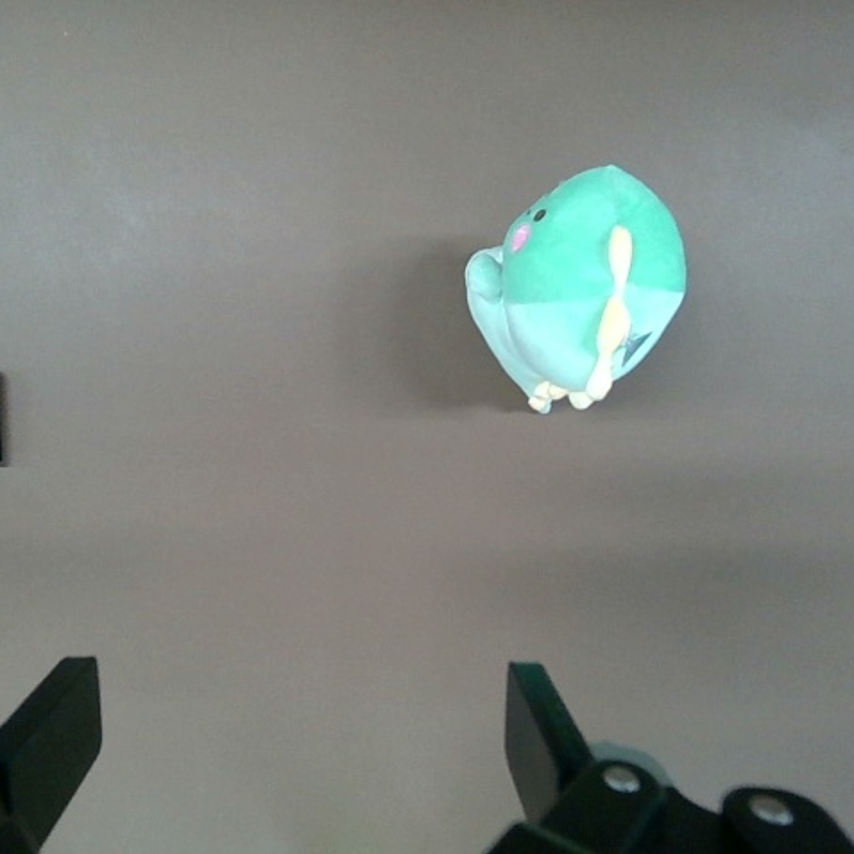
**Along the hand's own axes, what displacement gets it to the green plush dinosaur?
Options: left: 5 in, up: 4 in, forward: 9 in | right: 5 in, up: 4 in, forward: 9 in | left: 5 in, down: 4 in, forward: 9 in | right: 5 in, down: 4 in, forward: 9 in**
right: 5 in, up: 4 in, forward: 9 in

